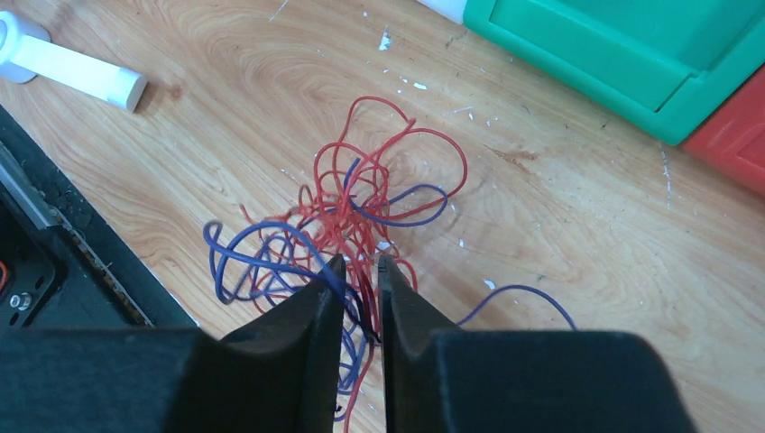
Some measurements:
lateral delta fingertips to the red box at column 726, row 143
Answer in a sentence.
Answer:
The sideways correction needed to align the end effector with the red box at column 726, row 143 is 5.7 inches to the right.
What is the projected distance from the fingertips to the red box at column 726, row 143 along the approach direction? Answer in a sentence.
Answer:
Ignoring sideways offset, the red box at column 726, row 143 is ahead of the fingertips along the tool axis by 1.5 inches.
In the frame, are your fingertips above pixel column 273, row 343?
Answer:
Yes.
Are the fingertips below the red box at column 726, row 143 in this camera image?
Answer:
Yes.
